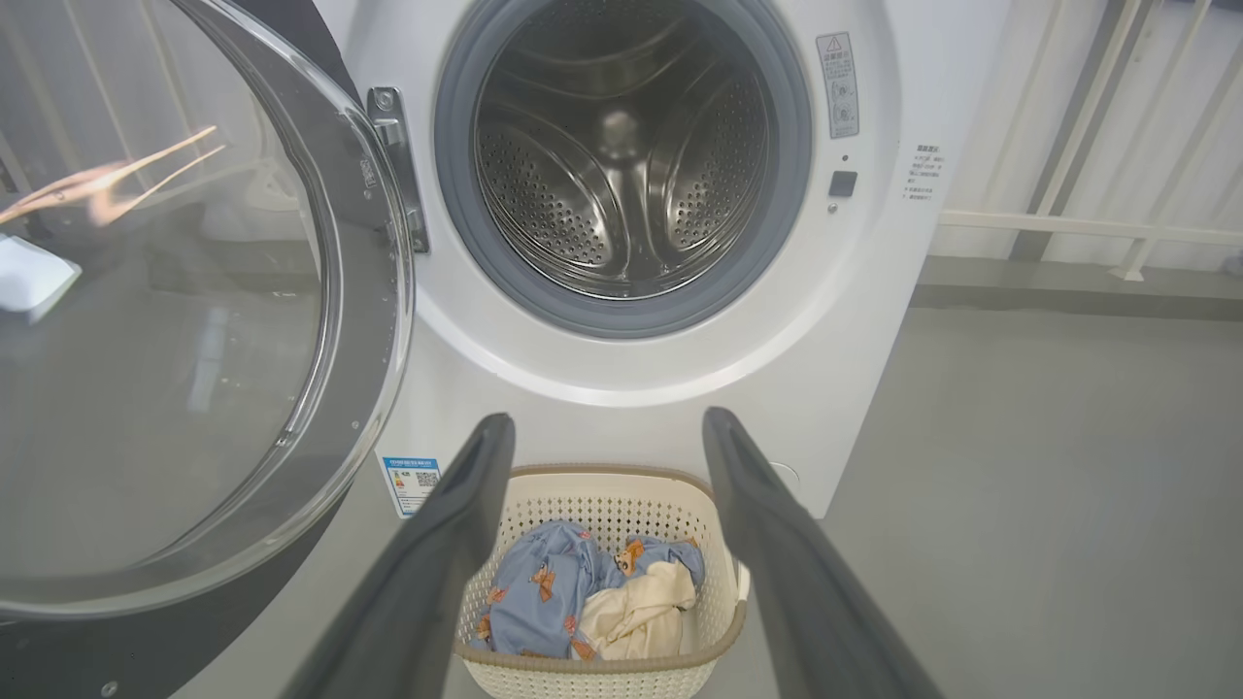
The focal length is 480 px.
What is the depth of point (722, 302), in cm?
48.8
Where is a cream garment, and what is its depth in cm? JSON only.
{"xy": [632, 615], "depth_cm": 46.9}
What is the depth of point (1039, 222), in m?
1.31
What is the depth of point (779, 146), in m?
0.41
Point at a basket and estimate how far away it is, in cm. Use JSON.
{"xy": [627, 501], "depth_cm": 57.6}
